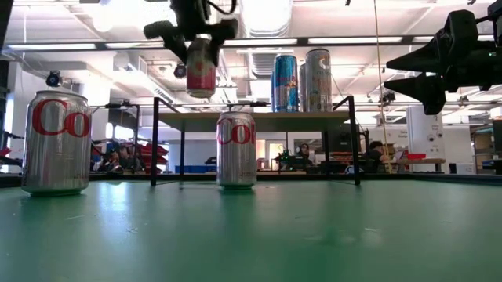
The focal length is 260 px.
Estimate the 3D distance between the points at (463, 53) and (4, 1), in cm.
69.1
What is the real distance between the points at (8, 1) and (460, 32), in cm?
67.7
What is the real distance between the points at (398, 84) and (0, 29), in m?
0.668
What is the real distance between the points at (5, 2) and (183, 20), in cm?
27.6
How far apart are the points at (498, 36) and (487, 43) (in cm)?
2.9
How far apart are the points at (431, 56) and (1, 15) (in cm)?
67.7
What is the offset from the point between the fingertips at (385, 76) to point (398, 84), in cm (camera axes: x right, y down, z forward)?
2.9, 1.2, 1.2
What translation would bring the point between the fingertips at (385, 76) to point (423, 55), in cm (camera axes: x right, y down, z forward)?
3.4, -2.1, -4.7
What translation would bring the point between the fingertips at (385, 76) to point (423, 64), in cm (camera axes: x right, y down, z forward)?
2.6, -0.2, -6.1
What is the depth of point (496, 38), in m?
0.404
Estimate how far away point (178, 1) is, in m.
0.459
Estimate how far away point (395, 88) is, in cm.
45.9
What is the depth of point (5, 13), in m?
0.411
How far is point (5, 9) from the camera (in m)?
0.408
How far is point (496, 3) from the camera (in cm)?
39.7
